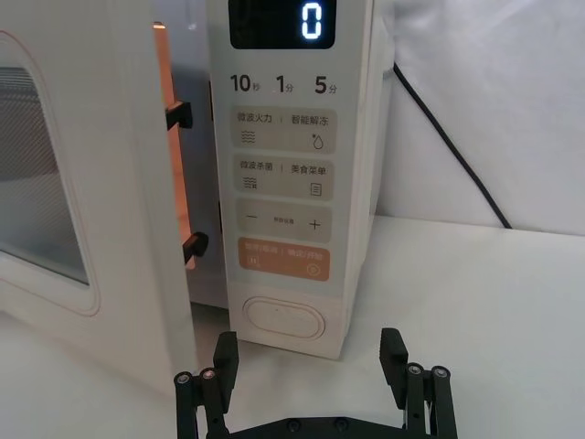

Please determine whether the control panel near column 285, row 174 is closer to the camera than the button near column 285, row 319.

Yes.

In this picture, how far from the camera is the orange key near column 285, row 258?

8.8 inches.

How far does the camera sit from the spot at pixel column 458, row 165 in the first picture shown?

18.2 inches.

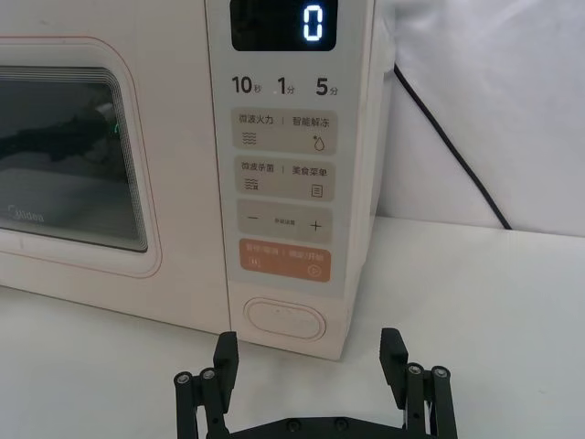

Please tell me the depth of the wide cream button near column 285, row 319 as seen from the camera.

9.7 inches.

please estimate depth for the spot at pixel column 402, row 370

5.9 inches.

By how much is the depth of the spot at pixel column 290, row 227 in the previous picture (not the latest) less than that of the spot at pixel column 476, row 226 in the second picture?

10.6 inches.

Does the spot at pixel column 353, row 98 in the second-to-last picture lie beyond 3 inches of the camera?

Yes.

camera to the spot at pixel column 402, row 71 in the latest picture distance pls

17.1 inches.

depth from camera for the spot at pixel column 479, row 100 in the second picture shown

16.6 inches.

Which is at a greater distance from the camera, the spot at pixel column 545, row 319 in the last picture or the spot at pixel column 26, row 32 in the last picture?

The spot at pixel column 545, row 319 in the last picture.

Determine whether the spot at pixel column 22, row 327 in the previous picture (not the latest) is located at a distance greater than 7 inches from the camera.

Yes.

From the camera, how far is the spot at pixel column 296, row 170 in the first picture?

7.8 inches.

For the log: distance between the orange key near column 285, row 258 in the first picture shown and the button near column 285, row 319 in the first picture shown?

2.0 inches.

